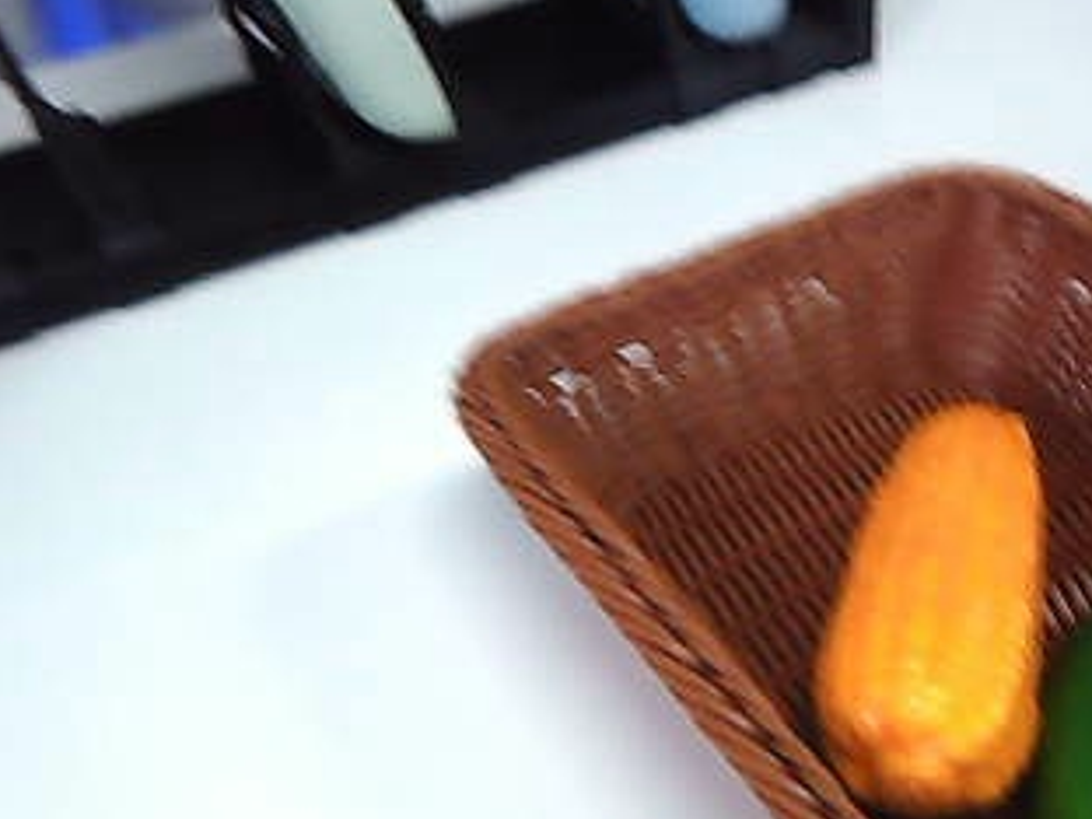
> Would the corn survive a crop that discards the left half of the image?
Yes.
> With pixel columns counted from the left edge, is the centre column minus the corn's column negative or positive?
Negative.
